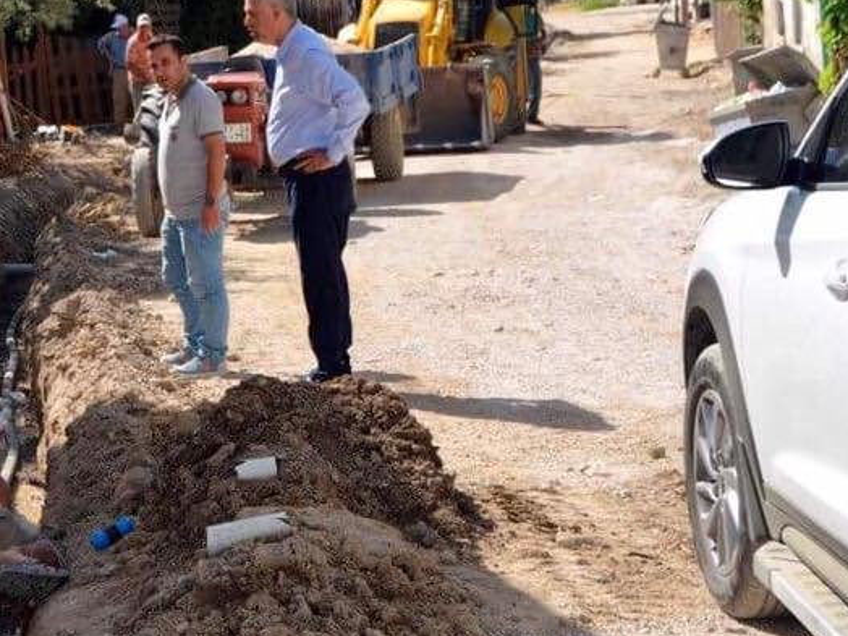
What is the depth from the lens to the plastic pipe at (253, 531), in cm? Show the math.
Edge pixels: (205, 542), (290, 520)
True span parallel to the image plane ≈ 26.9 cm
Apparent span = √((290 - 205)² + (542 - 520)²) = 88 px
Focal length ≈ 1930 px
Distance = focal length × true span / apparent span = 1930 × 26.9 / 88 = 590.0 cm
